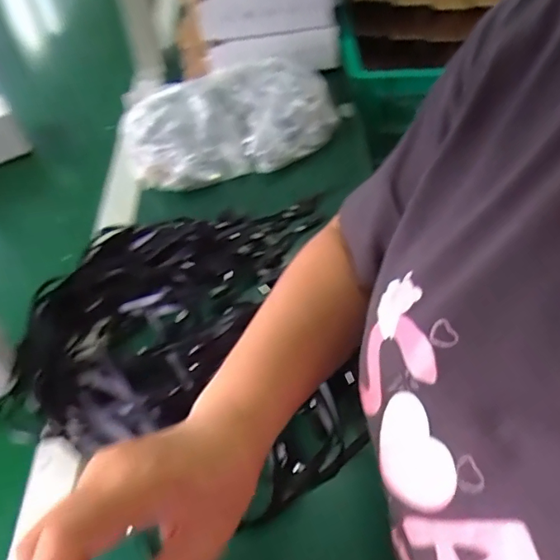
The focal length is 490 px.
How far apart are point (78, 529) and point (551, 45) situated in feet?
0.942

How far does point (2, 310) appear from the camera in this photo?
0.875m

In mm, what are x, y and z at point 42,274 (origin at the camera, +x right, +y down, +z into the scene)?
(-414, -9, 854)

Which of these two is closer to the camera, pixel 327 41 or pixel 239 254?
pixel 239 254

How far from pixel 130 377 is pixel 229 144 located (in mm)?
331

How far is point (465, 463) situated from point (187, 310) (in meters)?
0.326

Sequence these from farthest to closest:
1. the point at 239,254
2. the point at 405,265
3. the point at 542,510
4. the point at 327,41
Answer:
the point at 327,41
the point at 239,254
the point at 405,265
the point at 542,510

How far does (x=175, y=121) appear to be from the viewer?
0.619 meters

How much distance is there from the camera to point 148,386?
435 mm

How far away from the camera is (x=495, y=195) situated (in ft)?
0.770

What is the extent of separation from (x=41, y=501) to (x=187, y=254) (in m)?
0.261

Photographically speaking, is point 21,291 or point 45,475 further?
point 21,291

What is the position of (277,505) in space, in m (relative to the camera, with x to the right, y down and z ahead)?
(-0.002, 0.175, 0.380)

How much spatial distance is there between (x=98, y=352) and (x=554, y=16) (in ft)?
1.432

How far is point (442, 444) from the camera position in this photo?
0.232m

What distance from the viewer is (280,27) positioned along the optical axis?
73.1cm

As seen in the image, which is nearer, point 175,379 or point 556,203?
point 556,203

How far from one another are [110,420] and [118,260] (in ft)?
0.579

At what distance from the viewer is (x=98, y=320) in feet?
1.616

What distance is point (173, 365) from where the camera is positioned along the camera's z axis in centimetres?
45.1

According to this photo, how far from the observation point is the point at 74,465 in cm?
39.4

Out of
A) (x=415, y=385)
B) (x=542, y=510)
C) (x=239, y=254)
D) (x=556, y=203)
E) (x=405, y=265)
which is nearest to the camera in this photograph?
(x=542, y=510)

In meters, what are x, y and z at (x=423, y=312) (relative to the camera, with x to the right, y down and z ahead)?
(0.074, 0.017, 0.254)
